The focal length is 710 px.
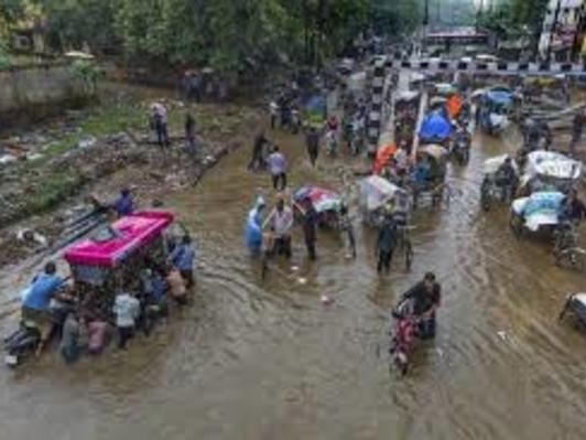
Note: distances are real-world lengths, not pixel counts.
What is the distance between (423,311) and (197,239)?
7.12m

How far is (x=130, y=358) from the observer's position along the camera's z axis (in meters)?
11.7

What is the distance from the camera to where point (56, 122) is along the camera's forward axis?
1116 inches

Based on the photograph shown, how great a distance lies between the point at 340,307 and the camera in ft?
45.0

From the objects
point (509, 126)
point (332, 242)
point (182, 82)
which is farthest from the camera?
point (182, 82)

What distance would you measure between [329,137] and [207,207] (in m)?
7.62

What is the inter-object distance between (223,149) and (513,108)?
1572cm

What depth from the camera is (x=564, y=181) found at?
61.4ft

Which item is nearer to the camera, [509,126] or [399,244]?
[399,244]

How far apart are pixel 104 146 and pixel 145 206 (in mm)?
5866

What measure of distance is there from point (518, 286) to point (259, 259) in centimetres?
557

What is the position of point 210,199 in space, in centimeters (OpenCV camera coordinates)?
(-240, -61, 2087)

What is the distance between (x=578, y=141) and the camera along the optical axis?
2708 cm

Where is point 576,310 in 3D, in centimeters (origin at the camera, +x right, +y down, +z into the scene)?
(514, 164, 1282)

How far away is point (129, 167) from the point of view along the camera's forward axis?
918 inches

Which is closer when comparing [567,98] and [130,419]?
[130,419]

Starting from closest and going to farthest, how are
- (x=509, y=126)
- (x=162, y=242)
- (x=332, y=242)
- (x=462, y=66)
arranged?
(x=162, y=242) < (x=332, y=242) < (x=462, y=66) < (x=509, y=126)

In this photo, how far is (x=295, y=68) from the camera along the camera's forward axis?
4172 centimetres

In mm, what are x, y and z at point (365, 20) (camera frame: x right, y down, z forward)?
(5967, -16489, 58789)

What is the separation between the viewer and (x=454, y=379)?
441 inches

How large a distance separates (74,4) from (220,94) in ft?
46.0

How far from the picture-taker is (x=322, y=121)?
30156 millimetres

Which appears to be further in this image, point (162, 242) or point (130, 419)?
point (162, 242)
